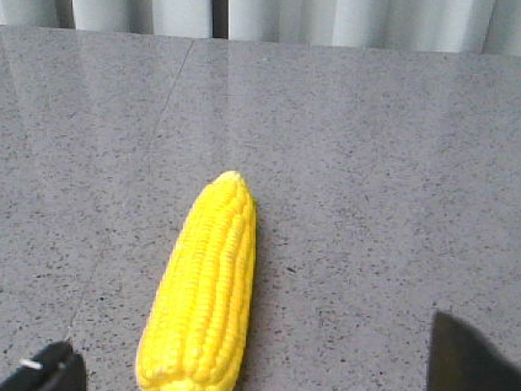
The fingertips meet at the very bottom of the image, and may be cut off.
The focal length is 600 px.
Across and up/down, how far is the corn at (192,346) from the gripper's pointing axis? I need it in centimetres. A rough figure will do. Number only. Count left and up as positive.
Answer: 3, -8
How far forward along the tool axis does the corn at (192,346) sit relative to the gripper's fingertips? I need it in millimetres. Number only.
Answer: 142
